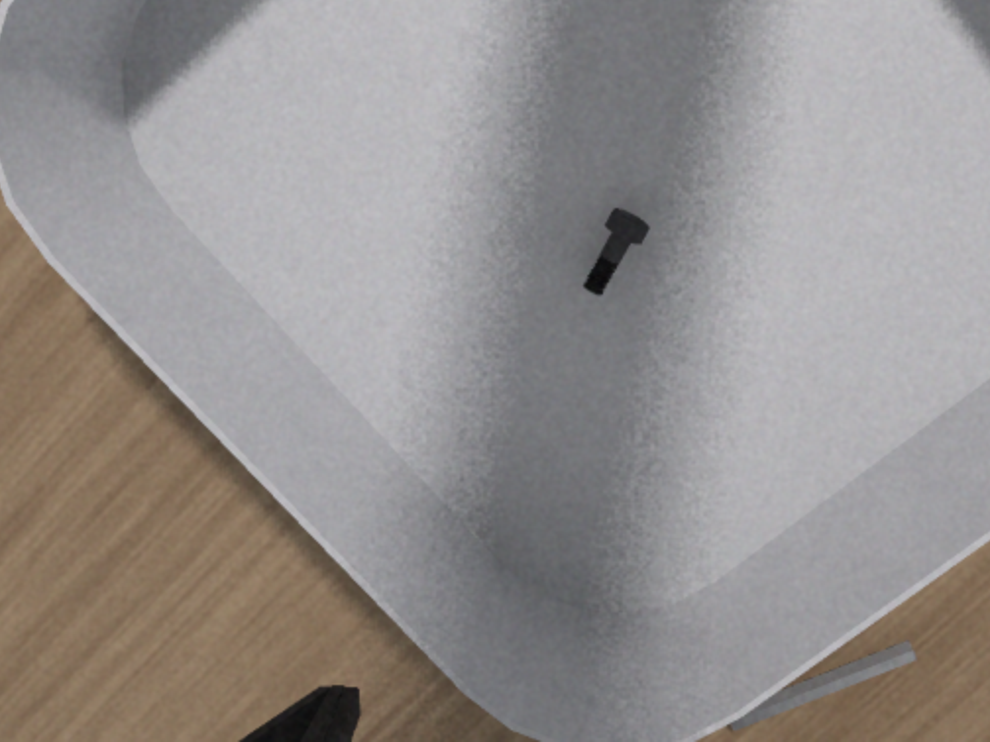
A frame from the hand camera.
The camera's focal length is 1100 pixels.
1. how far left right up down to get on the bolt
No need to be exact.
1 centimetre to the left and 0 centimetres up
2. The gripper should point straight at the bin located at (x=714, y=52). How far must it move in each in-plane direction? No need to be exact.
2 centimetres to the right and 7 centimetres up
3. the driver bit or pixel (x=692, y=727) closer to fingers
pixel (x=692, y=727)
